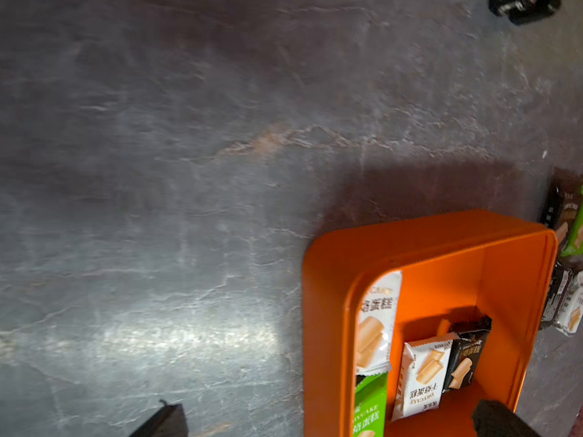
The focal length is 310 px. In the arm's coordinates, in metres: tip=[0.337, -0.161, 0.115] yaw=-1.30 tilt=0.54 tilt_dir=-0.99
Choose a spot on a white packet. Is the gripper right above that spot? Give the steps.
White packet: pixel (423, 357)
Going straight down, the gripper lands at: (246, 288)
Offset right in the image ≈ 0.136 m
Offset up in the image ≈ -0.083 m
Image right, in the arm's axes = (cos(yaw), sin(yaw)) = (cos(-1.30), sin(-1.30)) = (0.267, -0.964)
Image up, in the arm's axes = (-sin(yaw), cos(yaw)) = (0.964, 0.267)
Move = offset right × image right + offset up × image up = 0.136 × (0.267, -0.964) + (-0.083) × (0.964, 0.267) = (-0.044, -0.153) m
New position = tip + move = (0.337, -0.161) + (-0.044, -0.153) = (0.293, -0.314) m
Length of the move = √((-0.044)² + (-0.153)²) = 0.159 m
Lined up (within 0.02 m)? 0.159 ≥ 0.02, so no
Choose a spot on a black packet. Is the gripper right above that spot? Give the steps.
Black packet: pixel (472, 332)
Going straight down, the gripper lands at: (246, 288)
Offset right in the image ≈ 0.192 m
Offset up in the image ≈ -0.078 m
Image right, in the arm's axes = (cos(yaw), sin(yaw)) = (cos(-1.30), sin(-1.30)) = (0.267, -0.964)
Image up, in the arm's axes = (-sin(yaw), cos(yaw)) = (0.964, 0.267)
Move = offset right × image right + offset up × image up = 0.192 × (0.267, -0.964) + (-0.078) × (0.964, 0.267) = (-0.024, -0.206) m
New position = tip + move = (0.337, -0.161) + (-0.024, -0.206) = (0.313, -0.367) m
Length of the move = √((-0.024)² + (-0.206)²) = 0.207 m
Lined up (within 0.02 m)? 0.207 ≥ 0.02, so no
